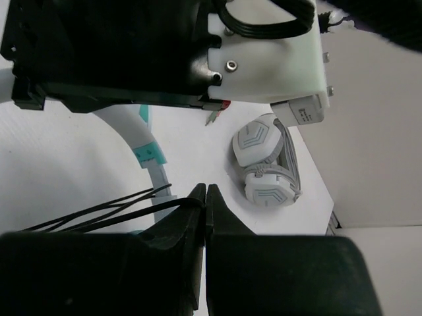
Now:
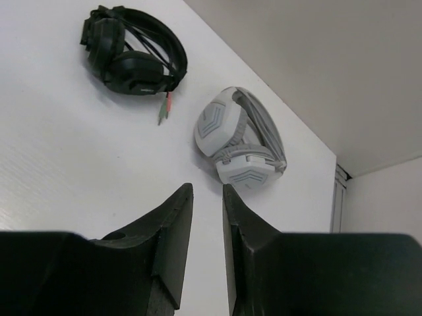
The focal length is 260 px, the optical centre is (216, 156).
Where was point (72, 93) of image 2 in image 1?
hidden
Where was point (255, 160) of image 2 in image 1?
[283, 182]
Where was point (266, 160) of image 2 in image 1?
[291, 185]
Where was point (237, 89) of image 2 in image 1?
[277, 117]
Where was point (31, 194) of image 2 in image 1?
[99, 148]
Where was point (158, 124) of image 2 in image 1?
[205, 125]
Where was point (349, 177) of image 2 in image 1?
[339, 226]
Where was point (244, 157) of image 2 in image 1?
[275, 176]
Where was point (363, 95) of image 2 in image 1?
[376, 156]
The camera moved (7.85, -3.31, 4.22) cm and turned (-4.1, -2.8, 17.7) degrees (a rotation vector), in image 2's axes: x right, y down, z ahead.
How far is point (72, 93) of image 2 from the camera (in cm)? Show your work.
Match in image 1: hidden, so can't triangulate
Depth by eye ≈ 36.3 cm
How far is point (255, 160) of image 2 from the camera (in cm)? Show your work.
Match in image 1: (283, 182)
Lens distortion: small
With the camera's turn undone = (283, 182) rotated by (4.1, 2.8, -17.7) degrees = (298, 140)
Parallax in x = 298 − 255 = 43 px
Pixels from centre = 298 − 216 = 82 px
Depth = (focal length × move right − pixels from centre × move ahead) ÷ parallax = (260 × 7.85 − 82 × 4.22) ÷ 43 = (2041 − 346.04) ÷ 43 = 1694.96 ÷ 43 = 39.4 cm
